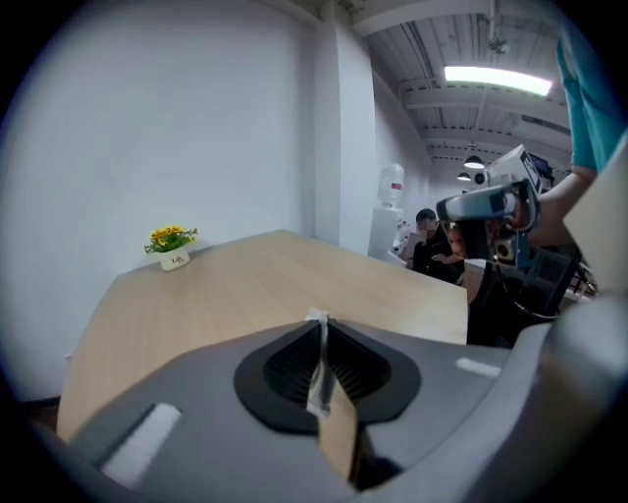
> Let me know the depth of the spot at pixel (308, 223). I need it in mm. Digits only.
1102
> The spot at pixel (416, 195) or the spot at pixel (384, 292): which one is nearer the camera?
spot at pixel (384, 292)
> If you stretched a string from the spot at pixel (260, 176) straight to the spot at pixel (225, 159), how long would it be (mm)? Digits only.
210
